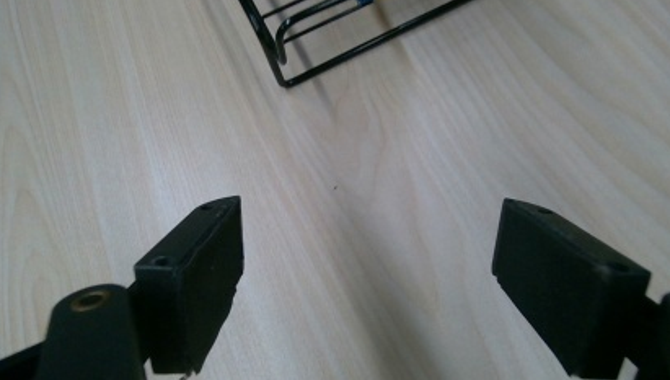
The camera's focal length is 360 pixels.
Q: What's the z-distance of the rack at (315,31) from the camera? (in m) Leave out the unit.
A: 0.203
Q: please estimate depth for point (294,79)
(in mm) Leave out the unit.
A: 192
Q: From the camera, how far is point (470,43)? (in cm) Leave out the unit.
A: 19.2
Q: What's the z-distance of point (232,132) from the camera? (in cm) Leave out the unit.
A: 18.9
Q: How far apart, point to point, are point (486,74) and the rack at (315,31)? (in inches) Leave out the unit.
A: 3.8
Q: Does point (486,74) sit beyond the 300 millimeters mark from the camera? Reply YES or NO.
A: NO.
